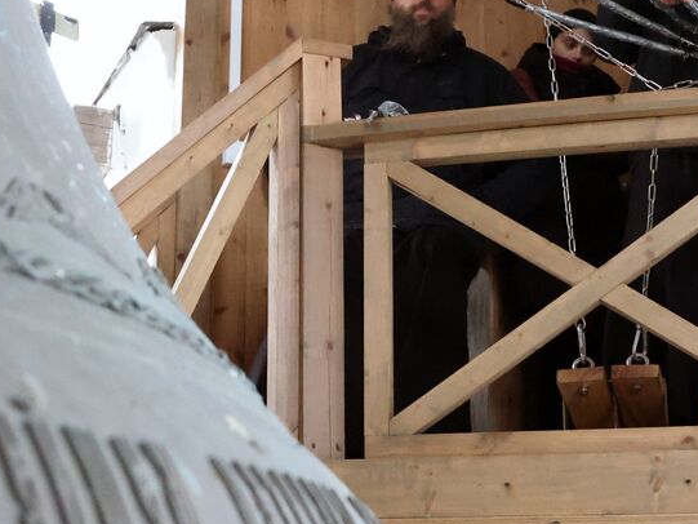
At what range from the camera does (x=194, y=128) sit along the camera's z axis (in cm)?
265

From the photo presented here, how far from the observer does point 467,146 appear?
8.94ft

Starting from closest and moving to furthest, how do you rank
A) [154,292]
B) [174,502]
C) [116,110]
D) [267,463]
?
[174,502]
[267,463]
[154,292]
[116,110]

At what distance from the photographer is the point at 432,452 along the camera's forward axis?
2.58 meters

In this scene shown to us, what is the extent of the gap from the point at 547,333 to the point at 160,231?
138cm

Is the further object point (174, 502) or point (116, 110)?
point (116, 110)

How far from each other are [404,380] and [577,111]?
738mm

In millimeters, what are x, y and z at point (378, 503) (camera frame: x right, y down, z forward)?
(56, 460, 2533)

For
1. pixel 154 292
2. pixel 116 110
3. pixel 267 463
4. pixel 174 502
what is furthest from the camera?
pixel 116 110

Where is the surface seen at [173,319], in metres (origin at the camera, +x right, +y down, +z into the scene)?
(-0.09, 0.03, 0.68)

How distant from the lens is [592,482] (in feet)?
8.12

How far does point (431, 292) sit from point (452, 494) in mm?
670

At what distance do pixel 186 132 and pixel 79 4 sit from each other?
9.24 feet

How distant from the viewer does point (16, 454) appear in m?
0.44

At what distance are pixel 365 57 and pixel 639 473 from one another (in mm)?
1625

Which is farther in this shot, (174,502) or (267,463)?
(267,463)

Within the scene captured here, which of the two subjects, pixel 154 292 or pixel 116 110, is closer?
pixel 154 292

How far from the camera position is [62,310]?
1.80 ft

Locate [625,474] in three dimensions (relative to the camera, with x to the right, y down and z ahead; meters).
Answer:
(0.51, 0.39, 2.46)

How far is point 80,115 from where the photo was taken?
3896 millimetres

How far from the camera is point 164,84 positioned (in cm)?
446

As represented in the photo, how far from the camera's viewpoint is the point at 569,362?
134 inches

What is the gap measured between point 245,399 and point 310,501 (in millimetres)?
89
